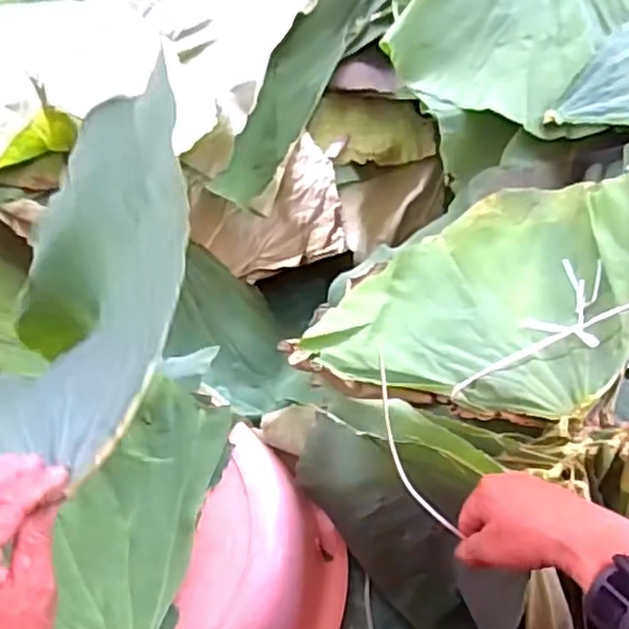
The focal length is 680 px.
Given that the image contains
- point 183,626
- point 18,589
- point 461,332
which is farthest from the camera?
point 461,332

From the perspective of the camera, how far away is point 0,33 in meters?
1.014

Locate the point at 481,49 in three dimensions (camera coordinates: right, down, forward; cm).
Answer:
(19.0, -27.6, 85.7)

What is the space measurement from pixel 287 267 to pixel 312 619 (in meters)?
0.440

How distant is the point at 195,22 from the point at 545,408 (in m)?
0.698

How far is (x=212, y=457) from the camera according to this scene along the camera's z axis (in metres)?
0.649

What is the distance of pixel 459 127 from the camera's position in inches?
32.20

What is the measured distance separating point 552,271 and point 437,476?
11.76 inches

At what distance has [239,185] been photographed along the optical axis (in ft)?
2.875

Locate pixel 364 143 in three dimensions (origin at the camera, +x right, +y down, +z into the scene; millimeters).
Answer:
(63, -186, 893)

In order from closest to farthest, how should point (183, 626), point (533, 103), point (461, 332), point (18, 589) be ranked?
point (18, 589) < point (183, 626) < point (461, 332) < point (533, 103)

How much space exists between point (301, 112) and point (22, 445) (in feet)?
1.904

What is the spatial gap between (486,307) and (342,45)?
1.239 feet

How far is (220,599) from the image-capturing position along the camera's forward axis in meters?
0.577

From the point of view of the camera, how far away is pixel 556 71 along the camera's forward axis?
0.847 metres

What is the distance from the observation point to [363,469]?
0.680 meters

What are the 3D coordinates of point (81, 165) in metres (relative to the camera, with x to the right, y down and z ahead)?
(-0.185, -0.107, 0.614)

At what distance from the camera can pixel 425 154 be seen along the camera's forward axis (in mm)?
900

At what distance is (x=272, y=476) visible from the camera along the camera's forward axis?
2.176 ft

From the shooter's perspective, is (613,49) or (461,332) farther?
(613,49)

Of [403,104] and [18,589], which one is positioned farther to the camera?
[403,104]

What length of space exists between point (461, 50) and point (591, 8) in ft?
0.553

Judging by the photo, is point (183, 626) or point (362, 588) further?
point (362, 588)
